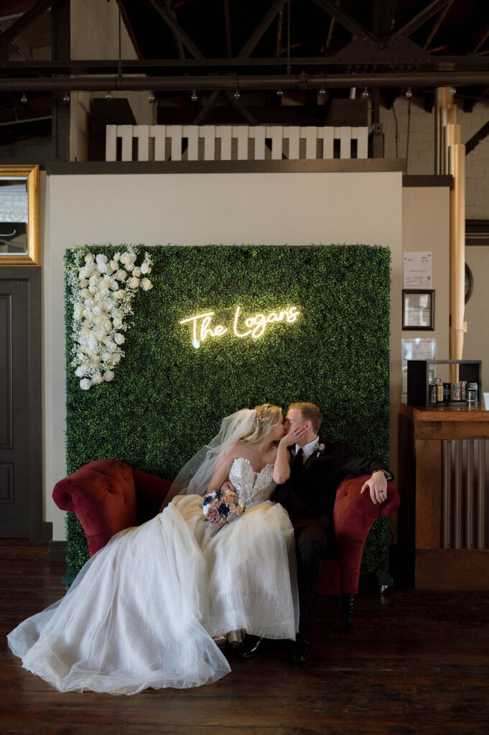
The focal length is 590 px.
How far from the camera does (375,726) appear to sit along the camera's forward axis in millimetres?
2541

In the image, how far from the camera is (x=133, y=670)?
2.85m

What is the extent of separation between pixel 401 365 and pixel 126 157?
289cm

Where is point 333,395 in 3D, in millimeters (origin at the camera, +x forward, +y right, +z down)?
(4355, 658, 204)

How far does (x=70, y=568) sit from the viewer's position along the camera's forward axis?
4332mm

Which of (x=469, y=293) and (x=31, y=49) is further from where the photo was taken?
(x=469, y=293)

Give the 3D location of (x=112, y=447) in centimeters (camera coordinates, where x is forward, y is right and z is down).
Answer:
(442, -99, 60)

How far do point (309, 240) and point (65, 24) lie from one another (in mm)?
2986

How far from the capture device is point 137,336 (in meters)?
4.42

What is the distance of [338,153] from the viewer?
18.2 ft

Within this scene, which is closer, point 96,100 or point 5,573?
point 5,573

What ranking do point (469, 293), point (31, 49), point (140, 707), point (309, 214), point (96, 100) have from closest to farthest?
point (140, 707)
point (309, 214)
point (96, 100)
point (31, 49)
point (469, 293)

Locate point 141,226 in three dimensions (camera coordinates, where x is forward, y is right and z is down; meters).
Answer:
(4.71, -0.82, -1.13)

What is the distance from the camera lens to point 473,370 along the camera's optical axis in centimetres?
460

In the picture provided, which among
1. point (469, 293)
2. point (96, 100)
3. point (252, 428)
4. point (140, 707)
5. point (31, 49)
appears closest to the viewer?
point (140, 707)

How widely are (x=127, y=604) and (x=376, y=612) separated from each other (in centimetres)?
169

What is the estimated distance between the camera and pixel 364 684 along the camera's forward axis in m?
2.88

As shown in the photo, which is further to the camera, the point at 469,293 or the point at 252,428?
the point at 469,293

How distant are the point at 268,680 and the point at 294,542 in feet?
2.36

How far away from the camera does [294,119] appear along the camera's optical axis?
23.8ft

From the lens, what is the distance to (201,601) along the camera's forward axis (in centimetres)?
300

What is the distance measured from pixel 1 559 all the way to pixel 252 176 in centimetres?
373

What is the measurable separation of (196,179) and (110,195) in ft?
2.28
